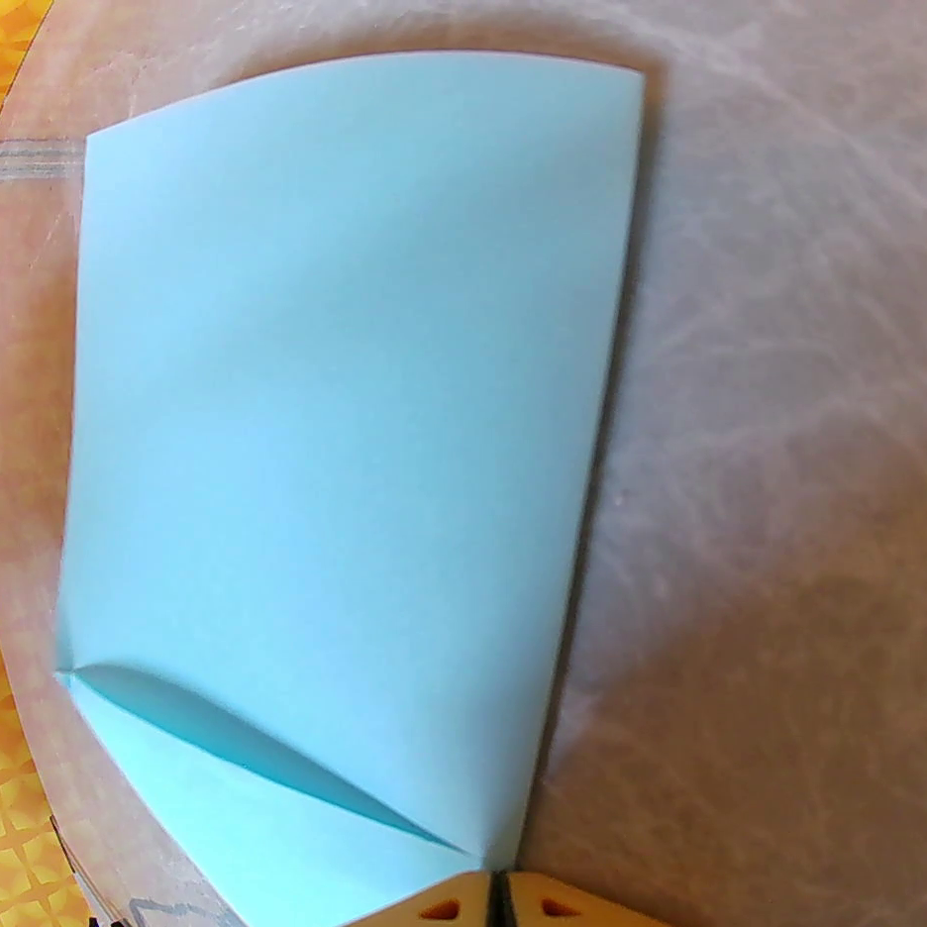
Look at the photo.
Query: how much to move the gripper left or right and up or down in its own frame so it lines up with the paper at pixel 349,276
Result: left: 19 mm, up: 79 mm
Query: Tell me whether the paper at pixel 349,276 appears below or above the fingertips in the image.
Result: above
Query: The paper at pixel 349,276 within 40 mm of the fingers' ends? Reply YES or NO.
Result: NO
